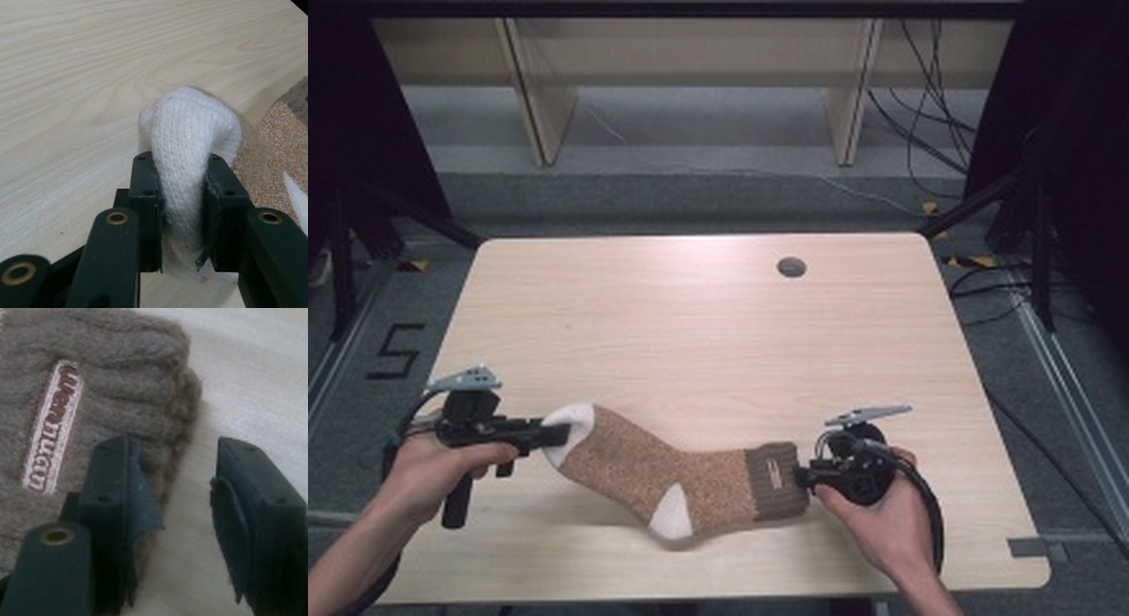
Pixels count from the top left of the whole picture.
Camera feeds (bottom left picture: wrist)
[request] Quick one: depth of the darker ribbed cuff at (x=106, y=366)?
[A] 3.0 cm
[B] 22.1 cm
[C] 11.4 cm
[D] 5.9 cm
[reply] [C] 11.4 cm
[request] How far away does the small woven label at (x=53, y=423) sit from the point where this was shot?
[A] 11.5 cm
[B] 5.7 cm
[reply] [A] 11.5 cm
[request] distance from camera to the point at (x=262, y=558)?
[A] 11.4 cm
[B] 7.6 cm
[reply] [B] 7.6 cm
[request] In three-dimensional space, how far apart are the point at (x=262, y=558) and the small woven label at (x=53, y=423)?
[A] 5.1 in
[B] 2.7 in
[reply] [B] 2.7 in
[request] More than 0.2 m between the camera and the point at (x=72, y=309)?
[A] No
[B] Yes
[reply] [A] No
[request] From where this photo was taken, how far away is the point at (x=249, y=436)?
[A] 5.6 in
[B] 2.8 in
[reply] [A] 5.6 in
